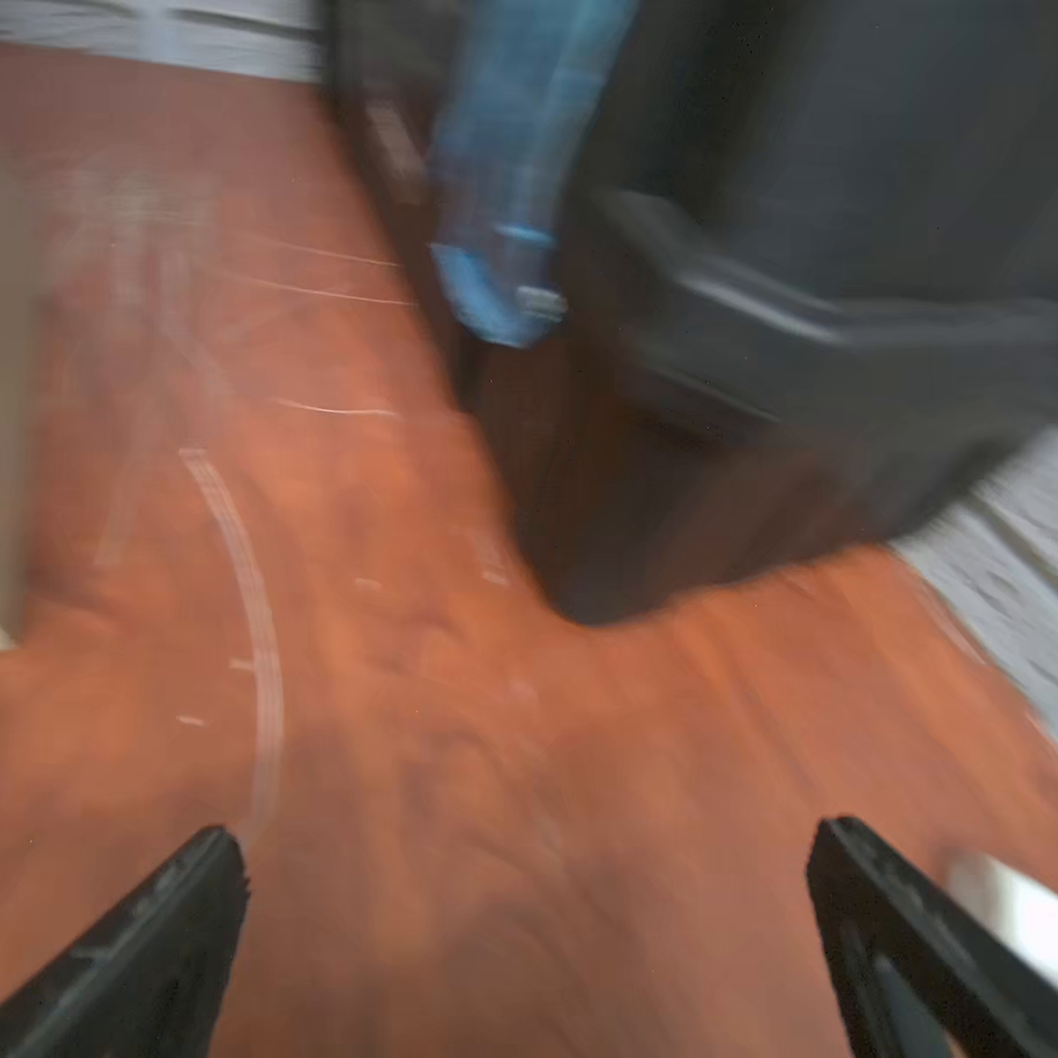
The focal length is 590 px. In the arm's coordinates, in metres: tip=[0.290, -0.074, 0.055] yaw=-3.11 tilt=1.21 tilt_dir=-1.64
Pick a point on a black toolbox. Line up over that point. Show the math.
Black toolbox: pixel (905, 229)
Where the gripper would land: (494, 920)
Gap right in the image ≈ 0.048 m
Gap up in the image ≈ 0.081 m
Image right, in the arm's axes = (cos(yaw), sin(yaw)) = (cos(-3.11), sin(-3.11)) = (-1.000, -0.032)
Image up, in the arm's axes = (-sin(yaw), cos(yaw)) = (0.032, -1.000)
Move = gap right × image right + gap up × image up = 0.048 × (-1.000, -0.032) + 0.081 × (0.032, -1.000) = (-0.045, -0.083) m
New position = tip + move = (0.290, -0.074) + (-0.045, -0.083) = (0.245, -0.157) m
Length of the move = √((-0.045)² + (-0.083)²) = 0.094 m
Lined up before moving (within 0.02 m)? 0.094 ≥ 0.02, so no
